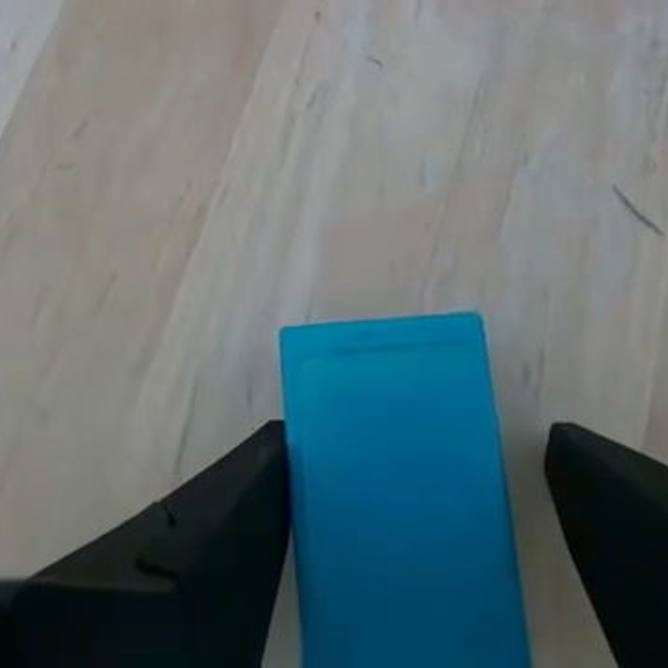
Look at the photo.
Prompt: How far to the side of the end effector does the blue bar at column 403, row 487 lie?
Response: Estimate: 0.004 m left.

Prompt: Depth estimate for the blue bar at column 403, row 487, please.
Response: 0.088 m from the camera.

